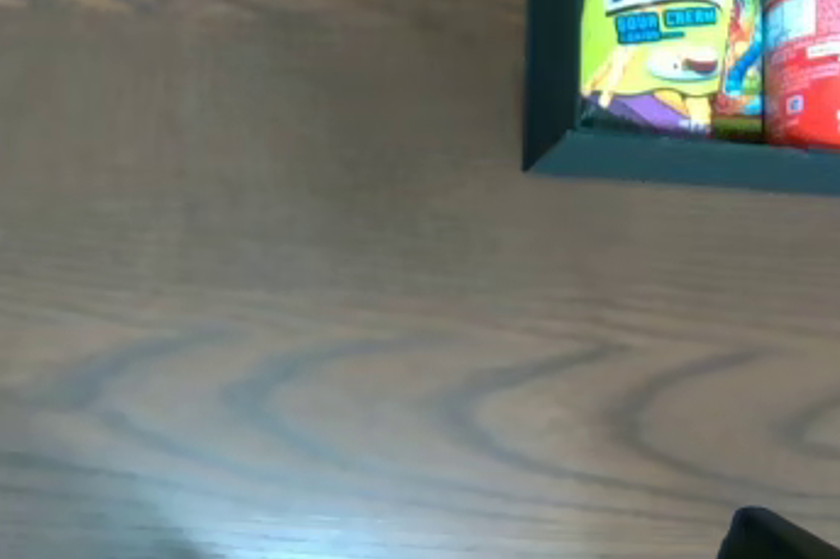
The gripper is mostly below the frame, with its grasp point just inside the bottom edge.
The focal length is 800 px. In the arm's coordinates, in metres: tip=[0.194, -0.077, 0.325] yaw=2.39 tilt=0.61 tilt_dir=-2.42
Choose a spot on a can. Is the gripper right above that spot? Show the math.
Can: at (836, 25)
Spot straight below the gripper: (301, 424)
Error right in the picture ≈ 0.269 m
Error up in the picture ≈ 0.205 m
Picture right, in the arm's axes = (cos(yaw), sin(yaw)) = (cos(2.39), sin(2.39)) = (-0.731, 0.683)
Picture up, in the arm's axes = (-sin(yaw), cos(yaw)) = (-0.683, -0.731)
Move = error right × picture right + error up × picture up = 0.269 × (-0.731, 0.683) + 0.205 × (-0.683, -0.731) = (-0.337, 0.034) m
Goal = tip + move = (0.194, -0.077) + (-0.337, 0.034) = (-0.143, -0.043) m
Distance to move = √((-0.337)² + 0.034²) = 0.339 m
Lined up (within 0.02 m)? 0.339 ≥ 0.02, so no
